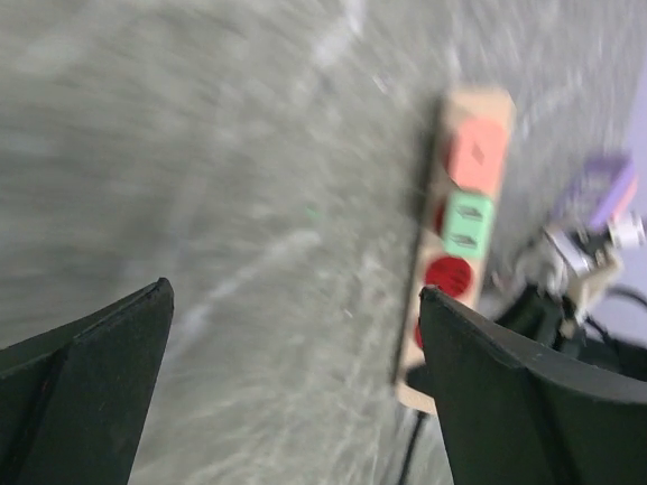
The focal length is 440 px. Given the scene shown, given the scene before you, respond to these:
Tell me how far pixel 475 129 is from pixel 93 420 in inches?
10.68

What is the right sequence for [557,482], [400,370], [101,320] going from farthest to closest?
[400,370]
[101,320]
[557,482]

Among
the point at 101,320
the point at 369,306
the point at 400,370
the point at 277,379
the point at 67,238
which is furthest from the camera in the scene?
the point at 400,370

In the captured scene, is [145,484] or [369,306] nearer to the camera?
[145,484]

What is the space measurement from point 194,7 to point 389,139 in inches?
6.12

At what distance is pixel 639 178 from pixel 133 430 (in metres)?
0.82

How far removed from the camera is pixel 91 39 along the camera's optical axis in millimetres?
168

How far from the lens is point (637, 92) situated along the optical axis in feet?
2.27

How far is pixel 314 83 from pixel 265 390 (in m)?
0.19

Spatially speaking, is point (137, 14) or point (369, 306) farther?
point (369, 306)

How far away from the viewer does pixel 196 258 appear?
8.68 inches

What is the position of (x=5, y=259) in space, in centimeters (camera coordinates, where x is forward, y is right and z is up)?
(16.3, -12.2, -0.6)

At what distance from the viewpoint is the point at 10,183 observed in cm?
15.9

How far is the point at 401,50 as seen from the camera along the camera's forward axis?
0.963 ft

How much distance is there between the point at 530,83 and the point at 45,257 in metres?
0.44

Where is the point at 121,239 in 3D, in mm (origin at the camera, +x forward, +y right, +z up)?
(192, -90, 2)

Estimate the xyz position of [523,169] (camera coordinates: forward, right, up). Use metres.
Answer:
(0.462, 0.209, 0.076)

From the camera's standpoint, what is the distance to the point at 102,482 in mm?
101

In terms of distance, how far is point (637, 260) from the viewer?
0.70 metres

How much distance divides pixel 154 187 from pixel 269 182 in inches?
2.57

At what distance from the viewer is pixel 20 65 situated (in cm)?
15.4

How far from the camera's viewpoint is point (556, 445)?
6.6 cm

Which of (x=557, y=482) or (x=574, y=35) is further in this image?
(x=574, y=35)
